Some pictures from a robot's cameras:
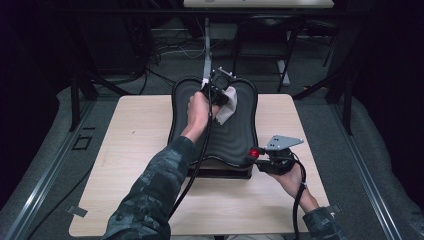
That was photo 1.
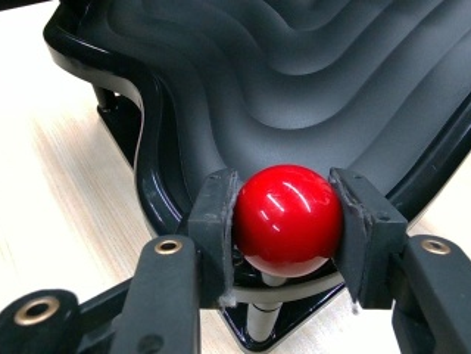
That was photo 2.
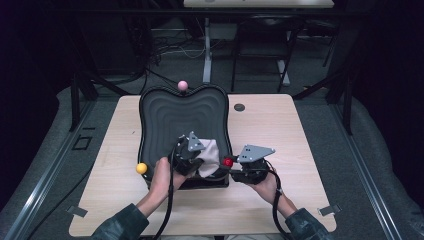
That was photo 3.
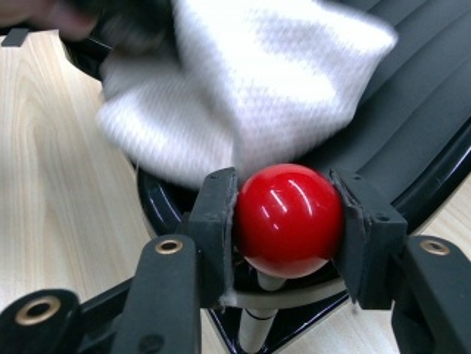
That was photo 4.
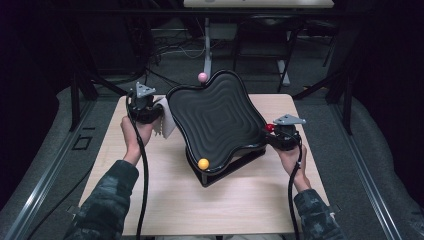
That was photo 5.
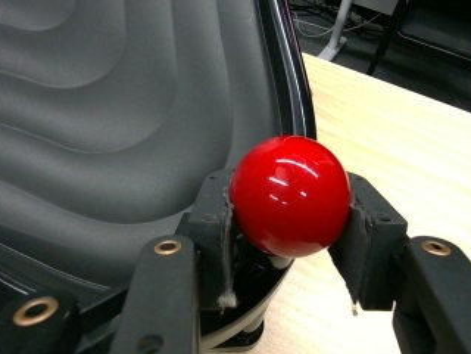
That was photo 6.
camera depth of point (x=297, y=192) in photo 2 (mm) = 84
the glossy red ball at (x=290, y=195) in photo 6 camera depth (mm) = 80
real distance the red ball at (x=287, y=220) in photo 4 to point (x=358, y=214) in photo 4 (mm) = 16
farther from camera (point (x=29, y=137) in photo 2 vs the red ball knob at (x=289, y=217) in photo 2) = point (x=29, y=137) in photo 2
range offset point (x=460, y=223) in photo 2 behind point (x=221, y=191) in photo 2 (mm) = 163
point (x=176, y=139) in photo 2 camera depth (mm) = 164
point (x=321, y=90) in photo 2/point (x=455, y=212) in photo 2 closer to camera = point (x=321, y=90) in photo 2
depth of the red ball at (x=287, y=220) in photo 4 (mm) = 75
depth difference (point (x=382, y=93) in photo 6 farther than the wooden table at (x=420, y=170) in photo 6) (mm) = 70
